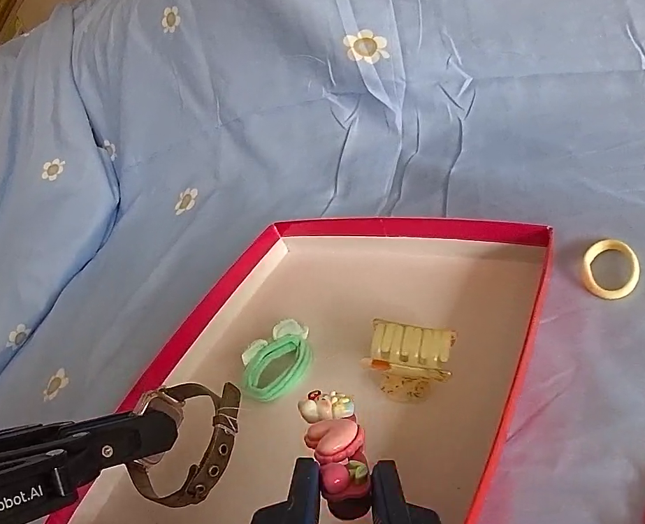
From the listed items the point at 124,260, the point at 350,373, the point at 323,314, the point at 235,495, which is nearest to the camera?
the point at 235,495

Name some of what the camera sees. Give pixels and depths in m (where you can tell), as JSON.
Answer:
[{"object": "wristwatch", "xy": [193, 440], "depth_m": 0.193}, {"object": "cream ring", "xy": [612, 269]}, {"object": "green hair tie", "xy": [278, 365]}, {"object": "red box", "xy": [532, 314]}, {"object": "pink cartoon hair clip", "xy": [336, 447], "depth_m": 0.116}]

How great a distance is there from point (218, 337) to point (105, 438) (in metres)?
0.15

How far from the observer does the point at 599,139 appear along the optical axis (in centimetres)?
30.3

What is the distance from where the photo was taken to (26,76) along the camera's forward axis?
27.83 inches

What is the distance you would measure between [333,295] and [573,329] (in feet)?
0.50

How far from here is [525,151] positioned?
1.087ft

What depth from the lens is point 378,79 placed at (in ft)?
1.43

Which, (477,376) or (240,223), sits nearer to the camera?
(477,376)

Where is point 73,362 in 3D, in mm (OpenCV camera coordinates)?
(-287, 100, 424)

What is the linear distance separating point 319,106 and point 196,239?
211 millimetres

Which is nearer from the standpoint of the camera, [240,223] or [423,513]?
[423,513]

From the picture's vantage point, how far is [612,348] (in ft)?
0.56

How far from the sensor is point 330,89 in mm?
472

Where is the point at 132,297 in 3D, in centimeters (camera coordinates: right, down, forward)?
(-22.1, 3.3, 46.6)

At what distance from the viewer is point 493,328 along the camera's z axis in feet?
0.69

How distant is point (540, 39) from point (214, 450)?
0.45 m

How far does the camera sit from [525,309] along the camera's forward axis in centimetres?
21.1
